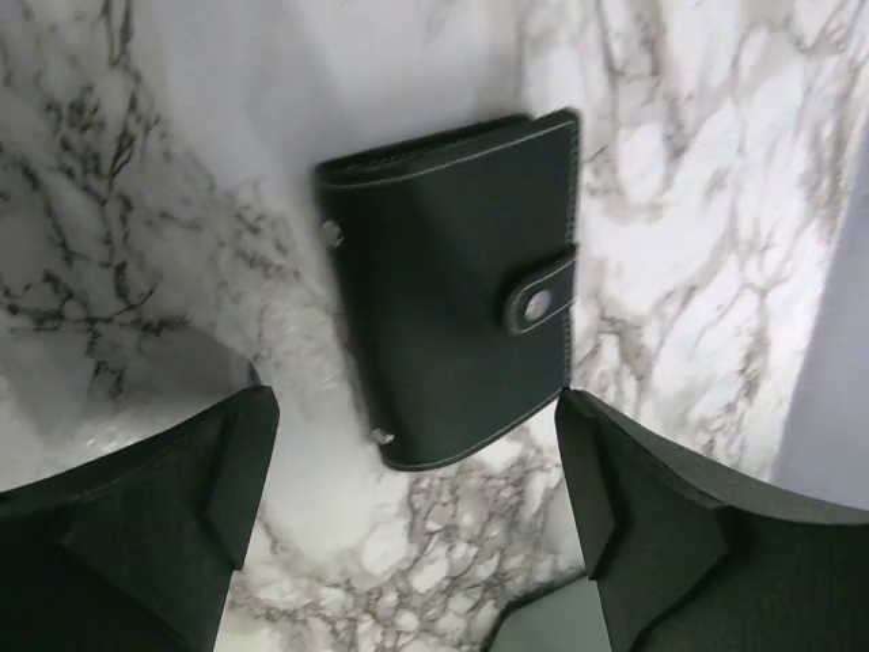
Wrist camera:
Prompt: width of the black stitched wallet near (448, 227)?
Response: roughly 7.0 cm

